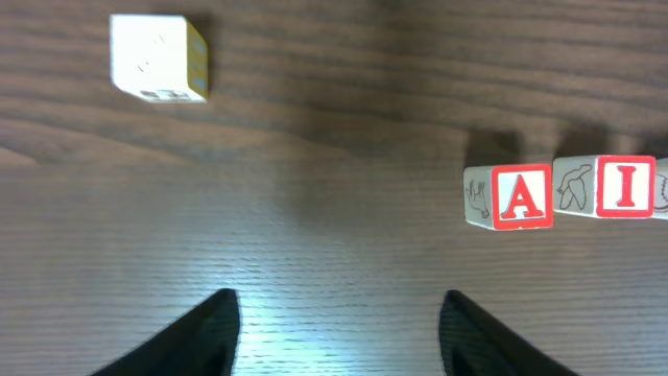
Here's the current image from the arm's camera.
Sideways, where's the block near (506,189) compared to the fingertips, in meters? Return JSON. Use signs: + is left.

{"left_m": -0.079}

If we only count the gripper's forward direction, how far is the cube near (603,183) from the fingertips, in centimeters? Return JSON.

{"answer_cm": 7.2}

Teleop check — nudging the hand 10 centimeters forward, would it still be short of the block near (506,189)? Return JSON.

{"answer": false}

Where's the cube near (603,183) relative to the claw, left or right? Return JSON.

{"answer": "right"}

